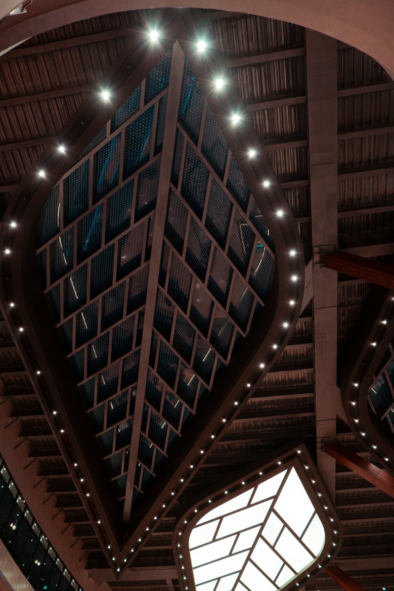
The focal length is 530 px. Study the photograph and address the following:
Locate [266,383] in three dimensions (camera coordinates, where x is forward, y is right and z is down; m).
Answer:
(23.78, 3.14, 4.02)

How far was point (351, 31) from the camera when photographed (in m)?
5.73

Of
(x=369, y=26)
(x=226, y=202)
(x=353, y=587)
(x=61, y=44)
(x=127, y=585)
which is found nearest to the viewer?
(x=369, y=26)

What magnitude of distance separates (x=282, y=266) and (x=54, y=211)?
7582 millimetres

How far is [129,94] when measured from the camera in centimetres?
1336

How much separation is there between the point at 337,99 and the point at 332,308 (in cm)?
755

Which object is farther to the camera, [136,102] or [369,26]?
[136,102]

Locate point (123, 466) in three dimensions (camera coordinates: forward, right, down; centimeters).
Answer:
(2445, -347, 811)

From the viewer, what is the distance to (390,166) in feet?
53.5

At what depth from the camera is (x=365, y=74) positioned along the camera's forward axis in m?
14.3

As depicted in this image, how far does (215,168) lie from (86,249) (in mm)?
5325

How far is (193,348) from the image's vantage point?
21.6 meters

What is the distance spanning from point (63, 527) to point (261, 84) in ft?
86.7

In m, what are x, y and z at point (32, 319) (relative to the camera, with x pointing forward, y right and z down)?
(18.43, -5.78, 0.86)

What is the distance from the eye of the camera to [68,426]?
69.9 feet

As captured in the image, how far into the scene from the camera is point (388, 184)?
1691 centimetres

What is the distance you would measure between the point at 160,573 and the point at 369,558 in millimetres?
12748

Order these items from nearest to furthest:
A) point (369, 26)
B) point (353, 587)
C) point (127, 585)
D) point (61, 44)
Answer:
1. point (369, 26)
2. point (61, 44)
3. point (353, 587)
4. point (127, 585)

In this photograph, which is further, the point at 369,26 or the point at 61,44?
the point at 61,44

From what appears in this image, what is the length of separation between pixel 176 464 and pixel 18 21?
67.8 feet

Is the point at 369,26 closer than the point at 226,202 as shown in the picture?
Yes

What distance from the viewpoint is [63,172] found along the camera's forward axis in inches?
586

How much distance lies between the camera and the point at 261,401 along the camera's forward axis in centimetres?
2410
